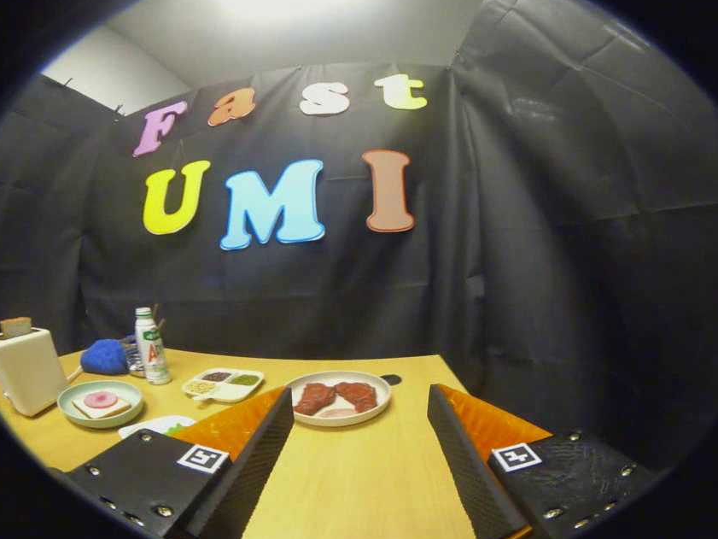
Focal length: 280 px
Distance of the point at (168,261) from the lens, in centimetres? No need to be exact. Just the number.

74

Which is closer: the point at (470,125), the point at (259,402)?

point at (259,402)

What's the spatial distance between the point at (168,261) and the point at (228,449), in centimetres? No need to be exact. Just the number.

87

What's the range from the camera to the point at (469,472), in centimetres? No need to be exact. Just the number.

6

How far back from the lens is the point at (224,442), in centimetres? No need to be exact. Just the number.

8

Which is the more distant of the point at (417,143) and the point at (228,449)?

point at (417,143)

